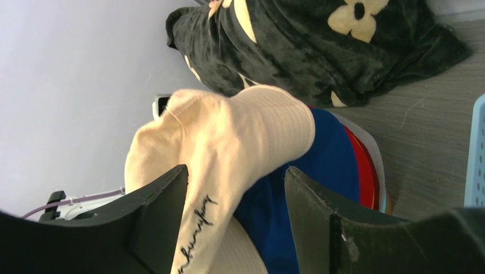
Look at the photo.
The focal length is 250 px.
how much to nudge the hand left or right for the light blue perforated basket at (x=475, y=170)
Answer: 24 cm right
How much farther forward along the gripper's pointing direction is the light blue perforated basket at (x=475, y=170) than the fingertips?
Answer: Roughly 5 cm
